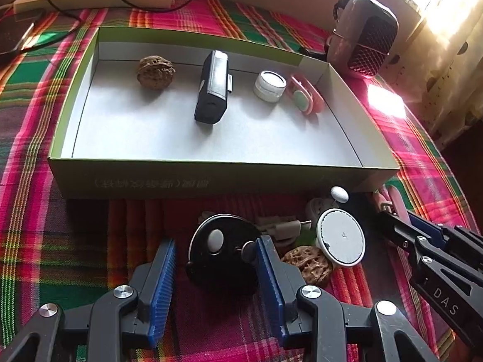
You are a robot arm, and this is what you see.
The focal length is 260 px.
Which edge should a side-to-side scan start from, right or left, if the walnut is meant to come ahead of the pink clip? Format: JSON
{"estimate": "left"}

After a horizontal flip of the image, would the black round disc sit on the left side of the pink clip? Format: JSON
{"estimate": "no"}

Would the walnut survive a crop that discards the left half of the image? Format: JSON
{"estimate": "no"}

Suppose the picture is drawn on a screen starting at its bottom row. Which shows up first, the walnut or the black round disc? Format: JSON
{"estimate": "the black round disc"}

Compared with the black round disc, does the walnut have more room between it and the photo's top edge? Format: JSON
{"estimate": "no"}

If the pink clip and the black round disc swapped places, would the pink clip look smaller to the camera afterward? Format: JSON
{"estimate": "no"}

